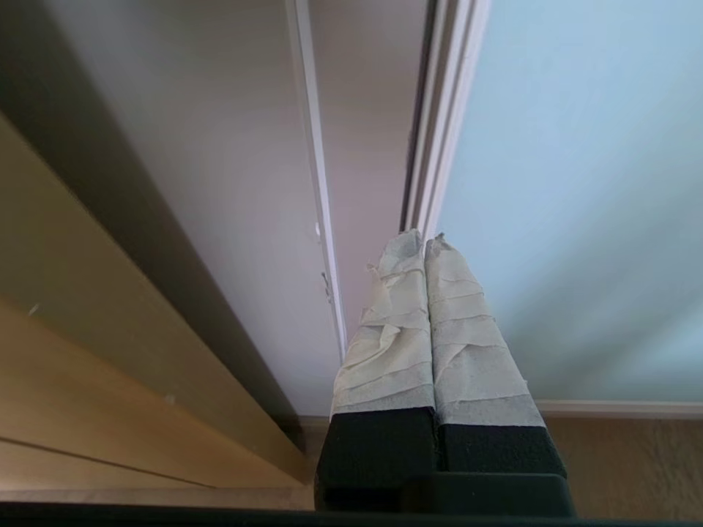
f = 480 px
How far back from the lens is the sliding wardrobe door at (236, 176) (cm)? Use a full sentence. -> From the lens, the sliding wardrobe door at (236, 176) is about 28.1 centimetres away.
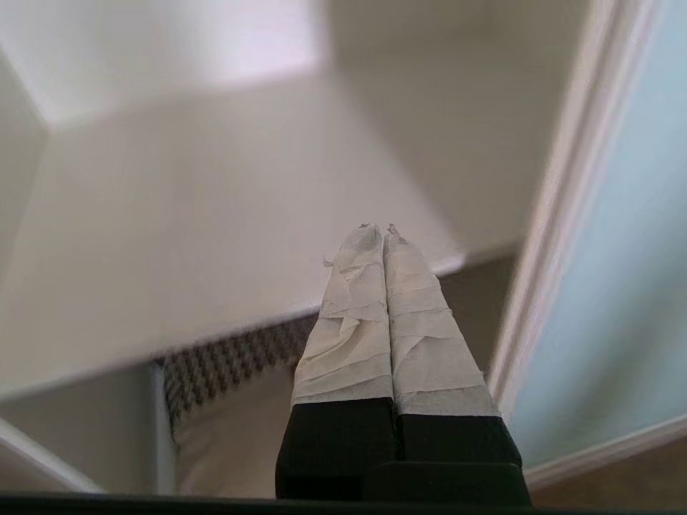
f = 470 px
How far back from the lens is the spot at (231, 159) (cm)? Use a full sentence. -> From the lens, the spot at (231, 159) is about 63.1 centimetres away.
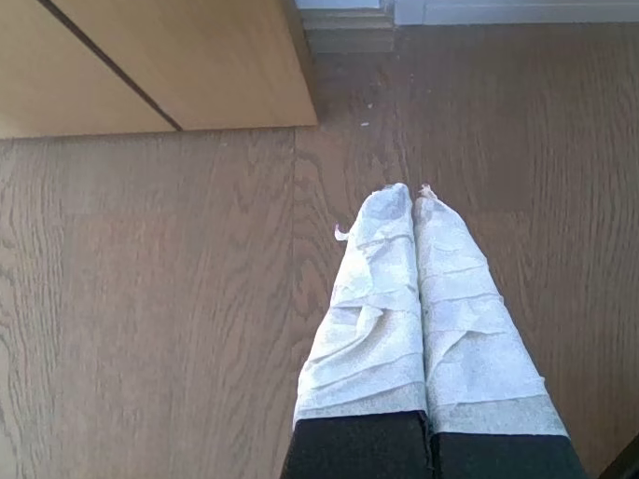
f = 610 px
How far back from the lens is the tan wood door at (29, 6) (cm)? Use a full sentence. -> From the lens, the tan wood door at (29, 6) is about 42.1 centimetres away.
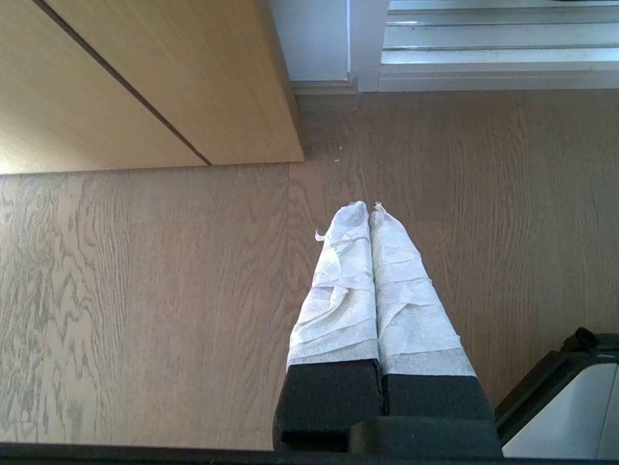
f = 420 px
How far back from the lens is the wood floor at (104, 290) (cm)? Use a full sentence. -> From the lens, the wood floor at (104, 290) is about 69.9 centimetres away.
